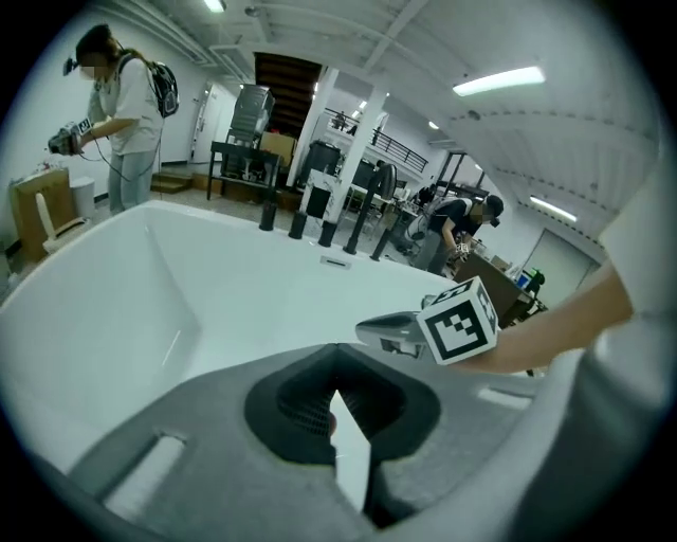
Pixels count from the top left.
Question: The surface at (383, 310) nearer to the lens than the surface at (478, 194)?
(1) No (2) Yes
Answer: 2

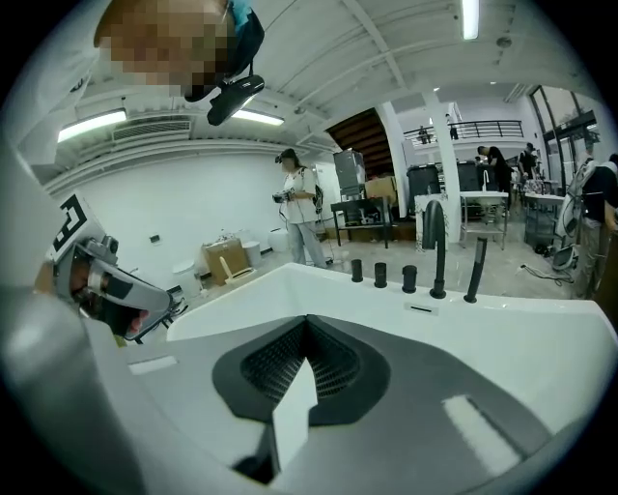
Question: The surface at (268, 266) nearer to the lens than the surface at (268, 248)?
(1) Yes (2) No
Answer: 1

